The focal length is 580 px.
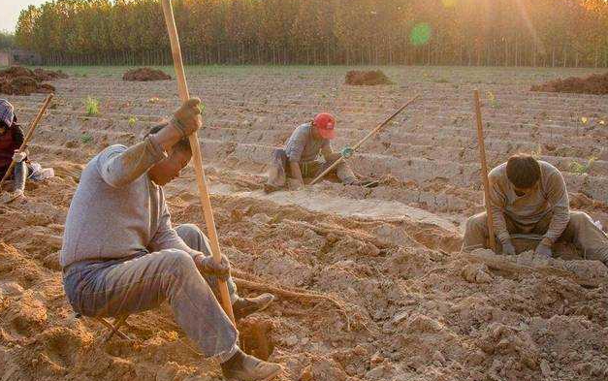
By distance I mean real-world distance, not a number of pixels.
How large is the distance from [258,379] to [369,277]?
173 centimetres

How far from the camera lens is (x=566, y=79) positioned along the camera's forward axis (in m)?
15.3

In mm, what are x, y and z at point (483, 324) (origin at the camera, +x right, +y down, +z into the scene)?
(1118, 834, 3650)

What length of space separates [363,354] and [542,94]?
1243 centimetres

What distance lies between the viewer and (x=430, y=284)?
4266 mm

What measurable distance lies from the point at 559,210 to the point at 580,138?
4.65 metres

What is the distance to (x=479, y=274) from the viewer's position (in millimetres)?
4245

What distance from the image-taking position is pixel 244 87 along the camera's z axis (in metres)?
18.8

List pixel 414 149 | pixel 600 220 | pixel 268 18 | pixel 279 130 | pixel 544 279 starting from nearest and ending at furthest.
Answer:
pixel 544 279
pixel 600 220
pixel 414 149
pixel 279 130
pixel 268 18

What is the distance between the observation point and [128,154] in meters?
2.74

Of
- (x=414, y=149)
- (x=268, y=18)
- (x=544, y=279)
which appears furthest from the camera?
(x=268, y=18)

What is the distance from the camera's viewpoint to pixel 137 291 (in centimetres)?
288

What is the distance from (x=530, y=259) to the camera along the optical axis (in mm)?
4586

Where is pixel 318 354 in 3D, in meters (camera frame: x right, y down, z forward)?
(0.08, 0.94, 3.36)

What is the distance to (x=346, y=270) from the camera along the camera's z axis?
442 cm

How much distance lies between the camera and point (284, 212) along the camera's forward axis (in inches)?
240

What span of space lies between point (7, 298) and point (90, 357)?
1082 millimetres

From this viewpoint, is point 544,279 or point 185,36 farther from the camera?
point 185,36

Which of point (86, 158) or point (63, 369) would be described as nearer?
point (63, 369)

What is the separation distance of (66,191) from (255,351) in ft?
14.3

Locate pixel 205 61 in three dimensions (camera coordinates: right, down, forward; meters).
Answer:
(-7.00, -9.13, 41.07)

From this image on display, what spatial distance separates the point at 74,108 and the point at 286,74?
1228 cm

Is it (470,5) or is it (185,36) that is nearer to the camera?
(470,5)
